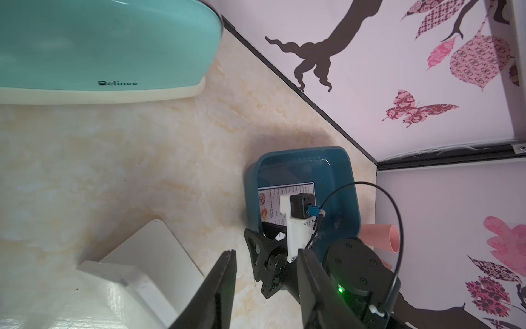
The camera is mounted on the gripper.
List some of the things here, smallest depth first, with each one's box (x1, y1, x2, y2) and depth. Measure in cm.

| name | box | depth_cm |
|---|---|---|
| teal bread box | [0, 0, 223, 104] | 17.3 |
| blue plastic bin | [244, 147, 361, 262] | 56.3 |

